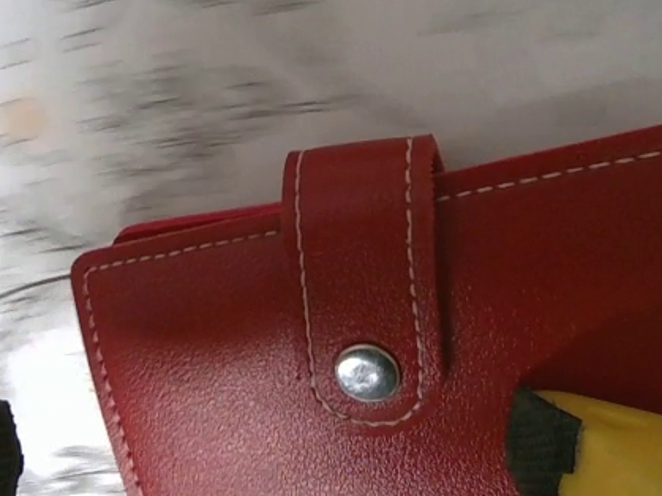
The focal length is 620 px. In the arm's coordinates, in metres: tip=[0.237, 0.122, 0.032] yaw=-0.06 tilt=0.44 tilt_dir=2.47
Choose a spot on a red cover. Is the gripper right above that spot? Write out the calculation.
Red cover: at (585, 269)
Going straight down, the gripper lands at: (271, 414)
Error right in the picture ≈ 0.044 m
Error up in the picture ≈ 0.026 m
Picture right, in the arm's axes = (cos(yaw), sin(yaw)) = (cos(-0.06), sin(-0.06)) = (0.998, -0.060)
Picture up, in the arm's axes = (-sin(yaw), cos(yaw)) = (0.060, 0.998)
Move = error right · picture right + error up · picture up = 0.044 · (0.998, -0.060) + 0.026 · (0.060, 0.998) = (0.045, 0.023) m
New position = tip + move = (0.237, 0.122) + (0.045, 0.023) = (0.282, 0.145) m
Distance to move = √(0.045² + 0.023²) = 0.051 m
Lined up (within 0.02 m)? 0.051 ≥ 0.02, so no
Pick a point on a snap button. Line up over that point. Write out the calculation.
Snap button: at (367, 370)
Going straight down, the gripper lands at: (271, 414)
Error right in the picture ≈ 0.015 m
Error up in the picture ≈ 0.010 m
Picture right, in the arm's axes = (cos(yaw), sin(yaw)) = (cos(-0.06), sin(-0.06)) = (0.998, -0.060)
Picture up, in the arm's axes = (-sin(yaw), cos(yaw)) = (0.060, 0.998)
Move = error right · picture right + error up · picture up = 0.015 · (0.998, -0.060) + 0.010 · (0.060, 0.998) = (0.016, 0.009) m
New position = tip + move = (0.237, 0.122) + (0.016, 0.009) = (0.253, 0.131) m
Distance to move = √(0.016² + 0.009²) = 0.018 m
Lined up before the move (within 0.02 m)? 0.018 < 0.02, so yes
